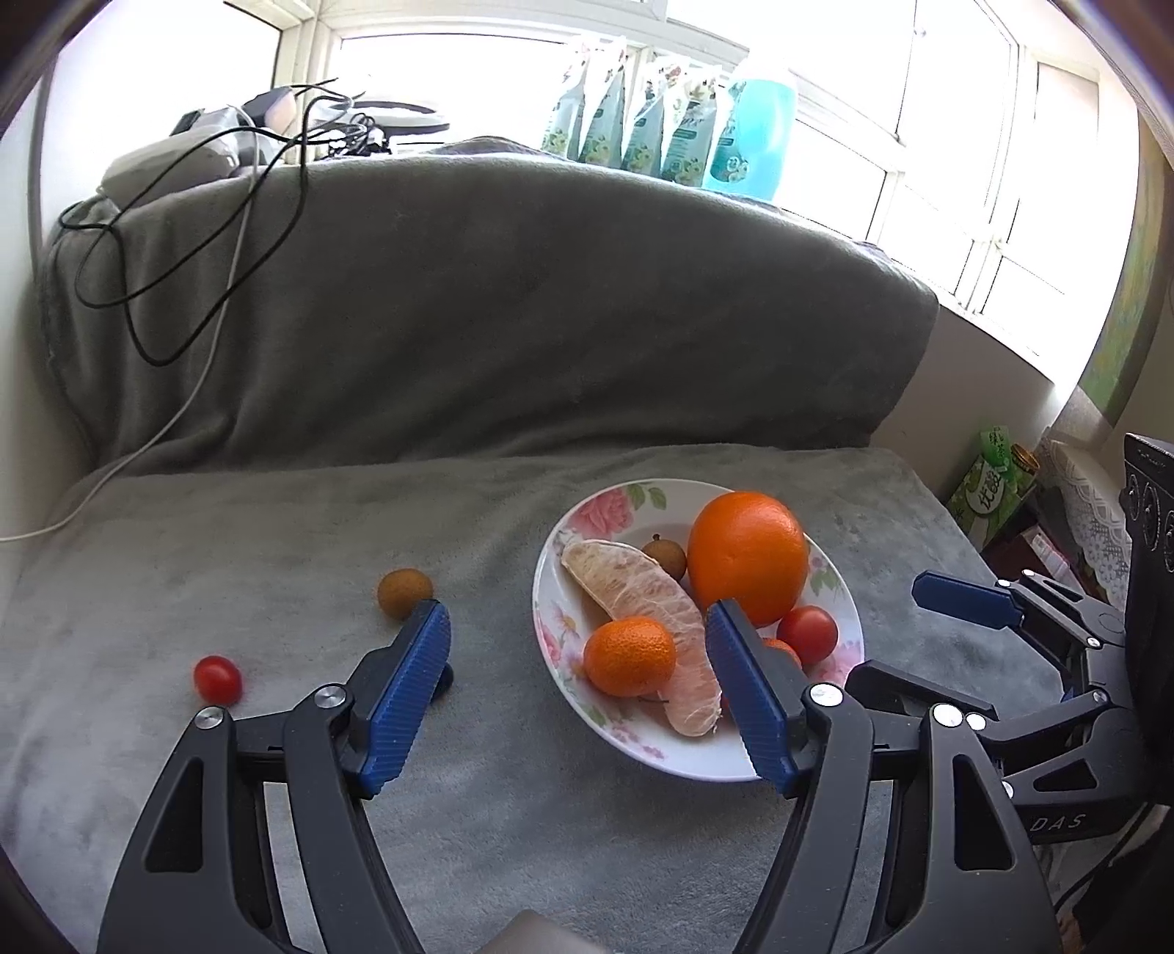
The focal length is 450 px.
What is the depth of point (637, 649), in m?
0.16
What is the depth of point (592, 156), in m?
0.53
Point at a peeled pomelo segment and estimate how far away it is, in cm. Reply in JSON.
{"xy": [646, 595], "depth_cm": 21.0}
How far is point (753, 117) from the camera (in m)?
0.45
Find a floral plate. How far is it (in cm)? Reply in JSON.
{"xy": [564, 634], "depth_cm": 19.2}
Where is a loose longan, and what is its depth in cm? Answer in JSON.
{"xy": [404, 594], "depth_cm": 19.8}
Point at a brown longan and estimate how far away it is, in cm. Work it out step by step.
Location: (665, 556)
Edges: (651, 540), (685, 569)
Span in pixels = sqrt((685 - 651)^2 + (569 - 540)^2) = 45 px
Physical span ≈ 2.4 cm
Distance from the camera = focal length * physical span / span in pixels = 450 * 2.4 / 45 = 24.0 cm
